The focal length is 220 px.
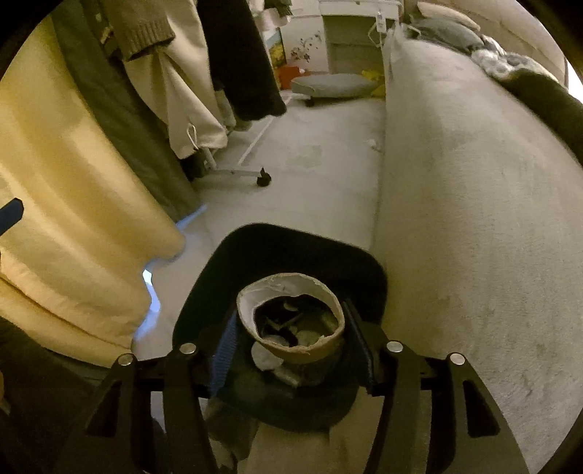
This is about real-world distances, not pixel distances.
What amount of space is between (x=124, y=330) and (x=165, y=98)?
590 mm

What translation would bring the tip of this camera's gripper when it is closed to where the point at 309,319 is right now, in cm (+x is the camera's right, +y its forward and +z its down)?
(4.0, 33.3, 12.3)

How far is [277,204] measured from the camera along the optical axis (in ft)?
2.258

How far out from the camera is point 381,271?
0.232 metres

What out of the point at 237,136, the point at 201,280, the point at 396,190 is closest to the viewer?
the point at 201,280

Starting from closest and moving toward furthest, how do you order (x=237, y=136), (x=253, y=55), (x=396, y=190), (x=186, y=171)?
(x=396, y=190), (x=253, y=55), (x=186, y=171), (x=237, y=136)

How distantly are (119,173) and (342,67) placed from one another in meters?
1.597

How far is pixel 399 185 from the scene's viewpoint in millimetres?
290

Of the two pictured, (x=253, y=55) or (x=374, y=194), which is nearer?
(x=253, y=55)

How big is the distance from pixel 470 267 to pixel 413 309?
0.056 m

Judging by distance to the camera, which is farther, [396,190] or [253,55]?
[253,55]

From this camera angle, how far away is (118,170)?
377 mm

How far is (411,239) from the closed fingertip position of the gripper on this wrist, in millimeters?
130

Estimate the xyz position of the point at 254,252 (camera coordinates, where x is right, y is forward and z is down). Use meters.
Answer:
(-0.054, 0.325, 0.011)

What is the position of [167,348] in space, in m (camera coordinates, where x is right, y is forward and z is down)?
(-0.339, 0.503, 0.283)

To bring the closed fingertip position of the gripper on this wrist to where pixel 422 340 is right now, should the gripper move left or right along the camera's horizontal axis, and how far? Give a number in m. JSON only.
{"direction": "right", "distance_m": 0.078}

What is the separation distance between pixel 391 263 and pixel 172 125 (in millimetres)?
493

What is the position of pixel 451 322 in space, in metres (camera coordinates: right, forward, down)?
(0.084, 0.090, 0.041)

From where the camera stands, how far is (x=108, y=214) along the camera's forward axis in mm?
391

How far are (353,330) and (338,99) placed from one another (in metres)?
1.303

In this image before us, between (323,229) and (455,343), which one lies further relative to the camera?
(323,229)

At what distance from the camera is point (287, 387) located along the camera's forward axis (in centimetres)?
38.9

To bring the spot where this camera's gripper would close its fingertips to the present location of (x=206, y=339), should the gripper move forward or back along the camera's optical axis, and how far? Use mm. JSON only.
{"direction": "back", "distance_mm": 48}

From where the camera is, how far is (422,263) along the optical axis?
0.147m

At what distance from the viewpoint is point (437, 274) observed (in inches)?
4.78

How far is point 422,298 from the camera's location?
130 mm

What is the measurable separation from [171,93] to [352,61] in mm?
1484
